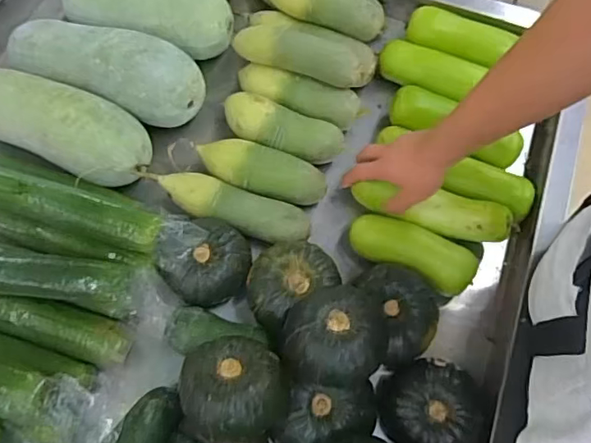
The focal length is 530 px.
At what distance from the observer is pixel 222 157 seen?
688mm

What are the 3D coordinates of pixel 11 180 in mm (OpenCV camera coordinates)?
(-328, -47, 628)

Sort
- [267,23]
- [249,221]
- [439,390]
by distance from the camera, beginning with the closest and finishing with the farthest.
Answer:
1. [439,390]
2. [249,221]
3. [267,23]

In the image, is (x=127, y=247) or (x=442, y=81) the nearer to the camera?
(x=127, y=247)

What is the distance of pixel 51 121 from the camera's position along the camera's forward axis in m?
0.649

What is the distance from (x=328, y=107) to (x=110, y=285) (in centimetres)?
36.6

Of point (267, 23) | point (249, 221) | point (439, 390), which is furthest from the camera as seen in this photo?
point (267, 23)

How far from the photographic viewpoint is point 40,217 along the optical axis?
2.066 feet

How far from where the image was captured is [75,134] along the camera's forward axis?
2.089 ft

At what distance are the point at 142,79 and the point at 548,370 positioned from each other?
22.11 inches

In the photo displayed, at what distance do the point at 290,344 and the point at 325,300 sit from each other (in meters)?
0.056

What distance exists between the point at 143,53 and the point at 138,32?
0.046 meters

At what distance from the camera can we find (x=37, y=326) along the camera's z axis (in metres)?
0.611

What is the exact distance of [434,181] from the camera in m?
0.579

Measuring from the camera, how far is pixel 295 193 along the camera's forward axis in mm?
685

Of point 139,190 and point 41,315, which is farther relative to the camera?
point 139,190

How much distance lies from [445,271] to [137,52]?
1.537 ft

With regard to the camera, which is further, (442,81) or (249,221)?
(442,81)

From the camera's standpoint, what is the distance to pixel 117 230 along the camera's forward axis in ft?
2.010

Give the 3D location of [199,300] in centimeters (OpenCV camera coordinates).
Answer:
(-11.3, 9.3, 62.5)

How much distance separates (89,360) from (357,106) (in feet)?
1.530

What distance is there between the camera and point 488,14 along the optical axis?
2.514 feet

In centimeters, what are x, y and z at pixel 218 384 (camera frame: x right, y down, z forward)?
(-7.2, 15.5, 50.6)
